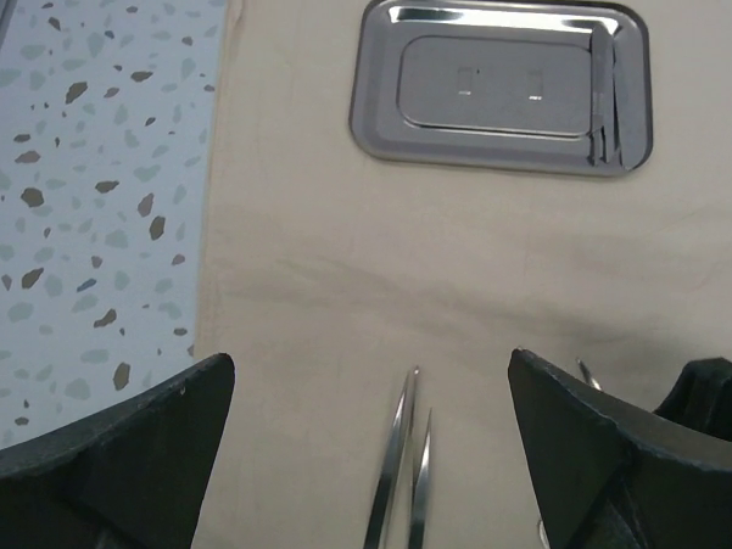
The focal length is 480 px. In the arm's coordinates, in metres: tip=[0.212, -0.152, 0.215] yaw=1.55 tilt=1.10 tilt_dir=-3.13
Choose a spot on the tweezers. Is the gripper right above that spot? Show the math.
Tweezers: pixel (404, 412)
Spot straight below the gripper: (394, 391)
Gap right in the image ≈ 0.007 m
Gap up in the image ≈ -0.014 m
Image right, in the arm's axes = (cos(yaw), sin(yaw)) = (cos(1.55), sin(1.55)) = (0.021, 1.000)
Image up, in the arm's axes = (-sin(yaw), cos(yaw)) = (-1.000, 0.021)
Move = gap right · image right + gap up · image up = 0.007 · (0.021, 1.000) + (-0.014) · (-1.000, 0.021) = (0.014, 0.007) m
New position = tip + move = (0.212, -0.152) + (0.014, 0.007) = (0.226, -0.145) m
Length of the move = √(0.014² + 0.007²) = 0.016 m
Lined up (within 0.02 m)? 0.016 < 0.02, so yes
